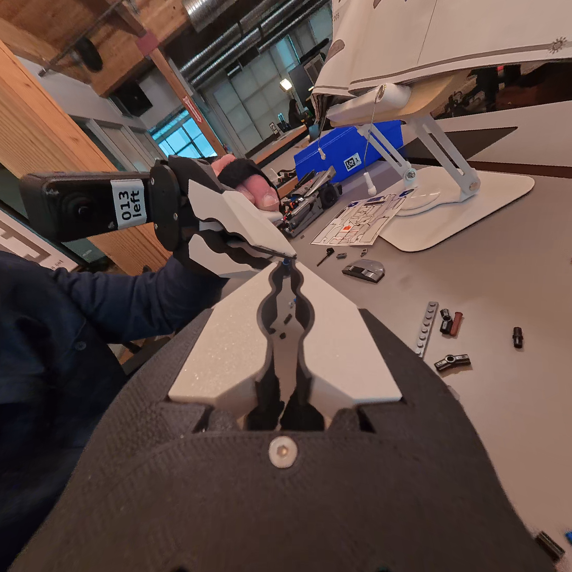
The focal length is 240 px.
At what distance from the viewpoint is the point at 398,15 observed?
207 millimetres

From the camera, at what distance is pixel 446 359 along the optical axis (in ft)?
0.619

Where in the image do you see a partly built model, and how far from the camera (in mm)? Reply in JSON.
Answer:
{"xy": [309, 201], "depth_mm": 550}

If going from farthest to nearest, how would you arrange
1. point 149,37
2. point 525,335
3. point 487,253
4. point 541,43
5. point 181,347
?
point 149,37 → point 487,253 → point 525,335 → point 541,43 → point 181,347

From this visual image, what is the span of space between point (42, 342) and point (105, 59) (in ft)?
18.125

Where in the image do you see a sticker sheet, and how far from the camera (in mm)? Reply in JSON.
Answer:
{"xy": [356, 222], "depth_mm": 445}

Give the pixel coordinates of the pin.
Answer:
(285, 265)

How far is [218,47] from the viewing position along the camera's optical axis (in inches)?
175.66

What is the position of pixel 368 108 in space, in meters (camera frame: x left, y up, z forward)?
(-0.089, 0.191, 0.258)

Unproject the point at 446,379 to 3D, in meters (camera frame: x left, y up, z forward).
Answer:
(-0.125, -0.072, 0.186)

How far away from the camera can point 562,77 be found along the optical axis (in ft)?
4.572

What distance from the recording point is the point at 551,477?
0.417 feet

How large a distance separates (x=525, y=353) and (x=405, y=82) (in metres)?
0.240

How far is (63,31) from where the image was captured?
321.6cm

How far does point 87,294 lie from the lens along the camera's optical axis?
40.9 cm

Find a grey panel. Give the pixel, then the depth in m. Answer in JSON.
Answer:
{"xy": [363, 270], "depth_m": 0.319}

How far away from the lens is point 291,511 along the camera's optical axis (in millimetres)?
42

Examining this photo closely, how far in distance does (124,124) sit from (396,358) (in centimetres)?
573.6

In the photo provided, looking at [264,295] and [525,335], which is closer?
[264,295]

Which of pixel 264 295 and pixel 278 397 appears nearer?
pixel 264 295

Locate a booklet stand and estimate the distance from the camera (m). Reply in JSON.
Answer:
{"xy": [449, 198], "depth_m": 0.339}

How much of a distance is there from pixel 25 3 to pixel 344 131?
14.957 ft
